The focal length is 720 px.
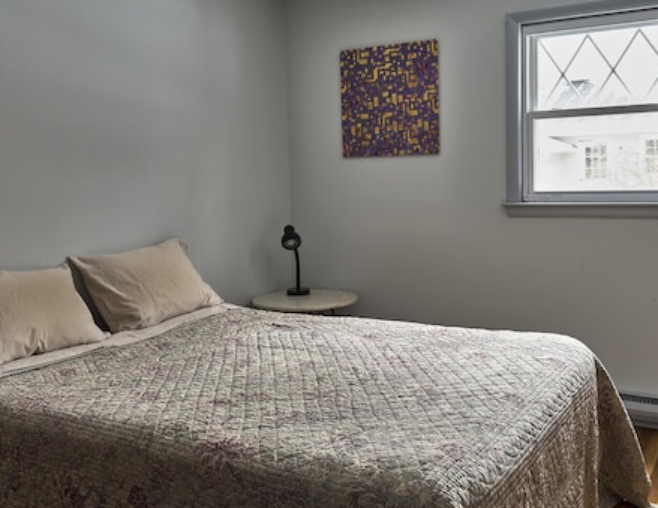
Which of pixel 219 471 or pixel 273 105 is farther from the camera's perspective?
pixel 273 105

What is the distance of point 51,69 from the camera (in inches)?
119

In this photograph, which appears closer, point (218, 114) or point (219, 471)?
point (219, 471)

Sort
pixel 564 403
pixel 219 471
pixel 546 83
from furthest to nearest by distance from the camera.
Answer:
1. pixel 546 83
2. pixel 564 403
3. pixel 219 471

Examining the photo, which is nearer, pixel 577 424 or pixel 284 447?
pixel 284 447

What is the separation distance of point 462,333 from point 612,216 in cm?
117

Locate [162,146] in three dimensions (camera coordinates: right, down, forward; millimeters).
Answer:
(-807, -525, 3540)

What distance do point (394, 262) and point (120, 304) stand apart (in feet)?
5.38

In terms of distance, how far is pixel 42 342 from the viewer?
263 centimetres

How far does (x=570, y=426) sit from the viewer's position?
2.09m

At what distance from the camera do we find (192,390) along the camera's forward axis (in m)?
2.19

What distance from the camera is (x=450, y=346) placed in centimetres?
260

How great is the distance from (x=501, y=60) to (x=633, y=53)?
2.09 feet

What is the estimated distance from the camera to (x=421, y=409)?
1928 millimetres

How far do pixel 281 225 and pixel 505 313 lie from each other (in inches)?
57.1

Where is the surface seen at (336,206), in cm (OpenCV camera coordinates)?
(5, -28, 427)

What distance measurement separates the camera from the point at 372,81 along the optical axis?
160 inches

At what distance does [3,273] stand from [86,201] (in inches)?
21.7

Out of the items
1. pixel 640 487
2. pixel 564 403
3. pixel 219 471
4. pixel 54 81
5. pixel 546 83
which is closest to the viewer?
pixel 219 471

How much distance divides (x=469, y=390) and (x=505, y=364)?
28 centimetres

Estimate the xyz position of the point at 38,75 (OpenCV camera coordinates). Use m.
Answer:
(-1.17, -0.72, 2.96)

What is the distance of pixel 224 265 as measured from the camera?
3942 millimetres

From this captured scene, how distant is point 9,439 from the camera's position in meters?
2.08
